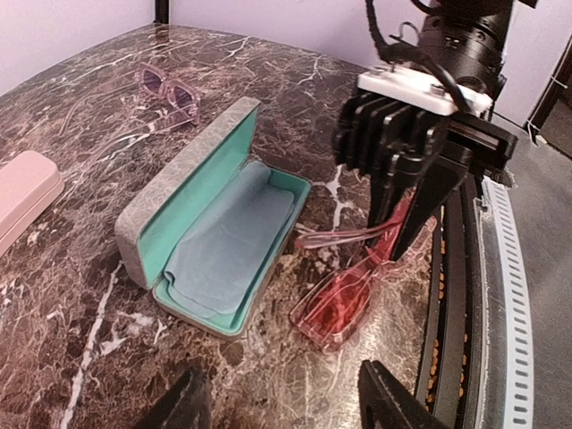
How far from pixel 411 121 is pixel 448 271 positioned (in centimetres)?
21.1

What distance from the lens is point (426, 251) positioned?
26.5 cm

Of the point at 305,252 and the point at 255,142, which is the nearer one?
the point at 305,252

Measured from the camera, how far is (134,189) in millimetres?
265

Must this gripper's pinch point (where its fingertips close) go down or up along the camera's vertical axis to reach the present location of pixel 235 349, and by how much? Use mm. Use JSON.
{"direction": "down", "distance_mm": 33}

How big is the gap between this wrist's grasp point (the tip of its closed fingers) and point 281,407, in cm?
9.6

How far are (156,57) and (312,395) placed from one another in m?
0.569

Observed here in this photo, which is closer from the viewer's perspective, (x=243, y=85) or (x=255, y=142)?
(x=255, y=142)

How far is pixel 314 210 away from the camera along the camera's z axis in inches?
11.00

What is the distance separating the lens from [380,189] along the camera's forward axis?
0.176 meters

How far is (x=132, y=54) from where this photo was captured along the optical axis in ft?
1.622

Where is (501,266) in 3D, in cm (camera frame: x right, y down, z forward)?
(23.3, 5.3, 25.9)

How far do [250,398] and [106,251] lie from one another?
15.5cm

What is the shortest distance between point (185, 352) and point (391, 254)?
5.83 inches

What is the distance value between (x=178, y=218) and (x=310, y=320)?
0.388 feet

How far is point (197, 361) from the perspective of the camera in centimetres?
17.7

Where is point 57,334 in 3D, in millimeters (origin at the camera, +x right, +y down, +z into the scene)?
(-155, 83, 166)

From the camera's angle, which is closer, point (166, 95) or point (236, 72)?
point (166, 95)

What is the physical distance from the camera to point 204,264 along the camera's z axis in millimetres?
219

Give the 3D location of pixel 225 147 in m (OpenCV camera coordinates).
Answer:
(-0.045, -0.058, 0.256)

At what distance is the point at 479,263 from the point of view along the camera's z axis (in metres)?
0.262

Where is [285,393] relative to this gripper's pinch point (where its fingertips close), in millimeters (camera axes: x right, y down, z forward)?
(2, 57, 78)

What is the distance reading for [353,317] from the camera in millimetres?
211

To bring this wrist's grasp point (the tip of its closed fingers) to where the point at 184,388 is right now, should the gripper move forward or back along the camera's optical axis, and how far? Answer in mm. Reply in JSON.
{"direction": "back", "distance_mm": 19}

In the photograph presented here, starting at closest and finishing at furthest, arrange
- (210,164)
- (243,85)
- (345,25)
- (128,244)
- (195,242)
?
1. (128,244)
2. (195,242)
3. (210,164)
4. (243,85)
5. (345,25)

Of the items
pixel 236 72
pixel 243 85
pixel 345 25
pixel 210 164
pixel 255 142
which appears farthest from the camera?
pixel 345 25

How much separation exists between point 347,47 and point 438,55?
573mm
